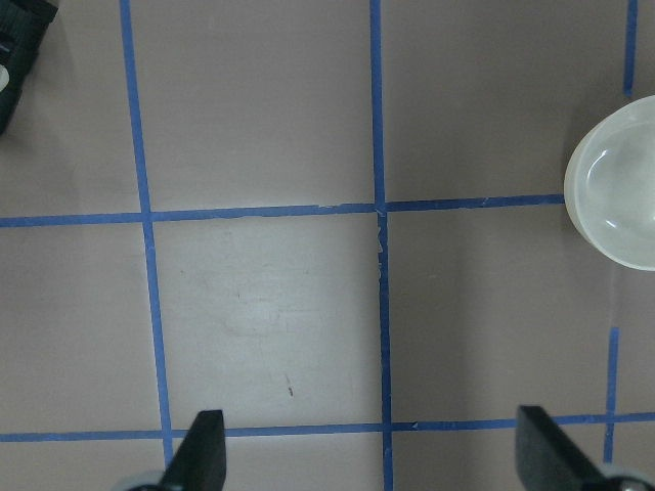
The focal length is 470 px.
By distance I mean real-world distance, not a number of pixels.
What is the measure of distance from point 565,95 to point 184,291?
0.428 meters

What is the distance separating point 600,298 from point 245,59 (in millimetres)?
432

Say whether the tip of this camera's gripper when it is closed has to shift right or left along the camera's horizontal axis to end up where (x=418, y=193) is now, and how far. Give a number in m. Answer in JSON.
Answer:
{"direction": "right", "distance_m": 0.076}

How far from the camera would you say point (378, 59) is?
457 millimetres

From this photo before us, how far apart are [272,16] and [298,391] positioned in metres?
0.380

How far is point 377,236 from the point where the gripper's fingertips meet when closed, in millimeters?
333

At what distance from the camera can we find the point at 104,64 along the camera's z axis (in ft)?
1.517

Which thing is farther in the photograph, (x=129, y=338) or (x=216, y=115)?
(x=129, y=338)

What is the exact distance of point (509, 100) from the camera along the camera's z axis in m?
0.461

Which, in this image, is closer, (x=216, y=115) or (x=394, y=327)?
(x=216, y=115)

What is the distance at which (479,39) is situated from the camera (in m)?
0.453

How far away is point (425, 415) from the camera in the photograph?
512 millimetres

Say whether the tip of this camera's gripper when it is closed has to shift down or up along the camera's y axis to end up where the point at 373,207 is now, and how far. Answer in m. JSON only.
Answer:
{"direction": "up", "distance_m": 0.098}

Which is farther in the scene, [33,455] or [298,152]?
[33,455]

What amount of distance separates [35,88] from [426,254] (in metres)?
0.423

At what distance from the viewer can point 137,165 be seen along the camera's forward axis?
0.477m

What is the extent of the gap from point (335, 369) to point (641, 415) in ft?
1.095

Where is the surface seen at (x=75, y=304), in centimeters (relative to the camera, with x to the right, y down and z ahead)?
(-26.8, 6.0, 49.9)

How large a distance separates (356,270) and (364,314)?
0.048 meters

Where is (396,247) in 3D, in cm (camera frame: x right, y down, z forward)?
(6.8, 0.0, 48.5)

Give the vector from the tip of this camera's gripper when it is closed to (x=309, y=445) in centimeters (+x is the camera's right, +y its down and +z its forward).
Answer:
(-3.5, 15.9, 35.9)

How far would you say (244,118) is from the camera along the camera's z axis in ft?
1.535

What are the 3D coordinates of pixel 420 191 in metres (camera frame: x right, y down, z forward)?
(0.090, -0.056, 0.476)

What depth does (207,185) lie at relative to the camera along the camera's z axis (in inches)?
18.84

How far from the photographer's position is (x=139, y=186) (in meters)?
0.480
